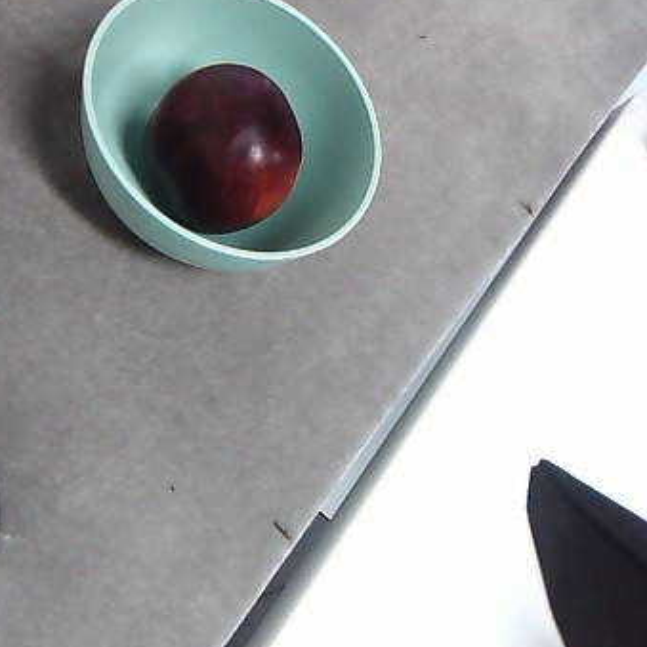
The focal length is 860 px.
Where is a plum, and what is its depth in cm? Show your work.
Pixel: (224, 140)
Endpoints: (203, 67), (246, 225)
Size in the image = √((246 - 203)² + (225 - 67)²) = 164 px
Real size ≈ 6.2 cm
Depth = focal length × real size / size in the image = 860 × 6.2 / 164 = 32.5 cm
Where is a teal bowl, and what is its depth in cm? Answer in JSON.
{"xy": [168, 29], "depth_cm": 35.6}
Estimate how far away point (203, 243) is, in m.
0.304
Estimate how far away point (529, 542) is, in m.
0.374
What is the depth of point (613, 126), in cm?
50.1
